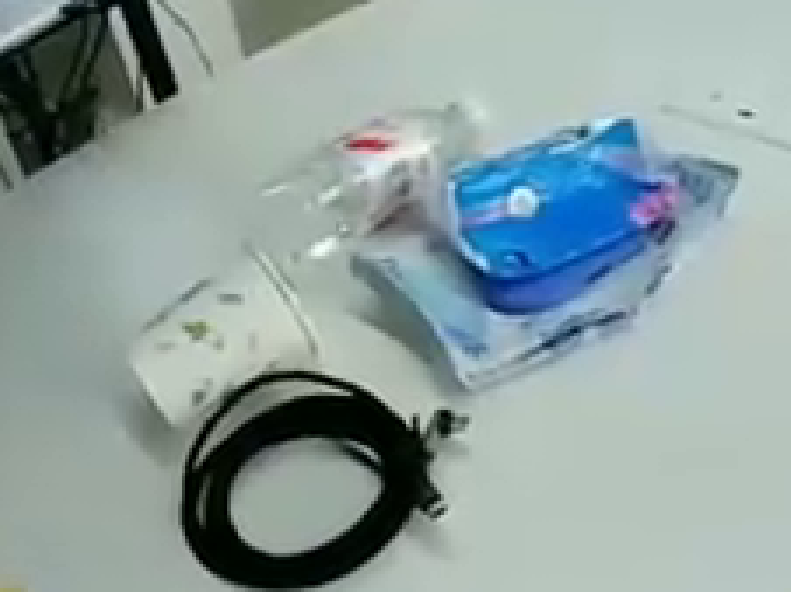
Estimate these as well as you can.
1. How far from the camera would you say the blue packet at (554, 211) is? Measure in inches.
16.3 in
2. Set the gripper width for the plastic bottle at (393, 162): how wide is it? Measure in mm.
58 mm
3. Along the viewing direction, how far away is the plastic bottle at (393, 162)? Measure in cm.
44.8 cm
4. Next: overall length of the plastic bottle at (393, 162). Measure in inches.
6.7 in
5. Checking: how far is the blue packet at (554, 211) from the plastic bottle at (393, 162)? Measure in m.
0.103 m
